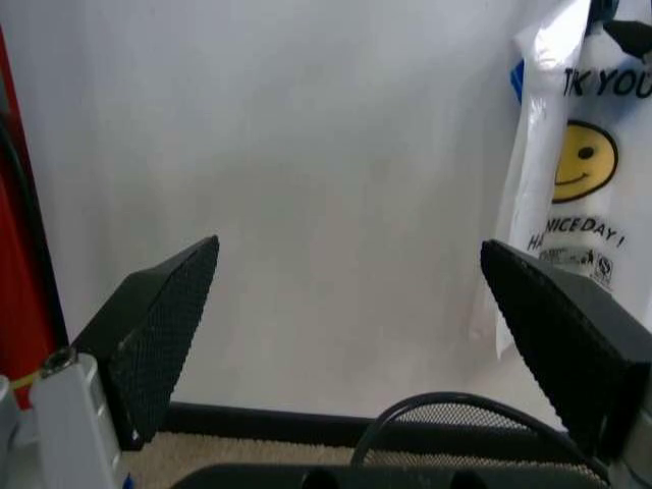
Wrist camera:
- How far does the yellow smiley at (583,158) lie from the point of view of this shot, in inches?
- I'd say 18.3 in.
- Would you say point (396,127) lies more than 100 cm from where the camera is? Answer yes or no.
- no
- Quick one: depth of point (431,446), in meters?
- I'd say 0.588 m.
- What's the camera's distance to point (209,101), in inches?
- 18.1 in.
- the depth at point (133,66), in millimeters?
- Somewhere near 451 mm.
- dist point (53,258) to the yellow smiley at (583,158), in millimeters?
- It's about 817 mm.
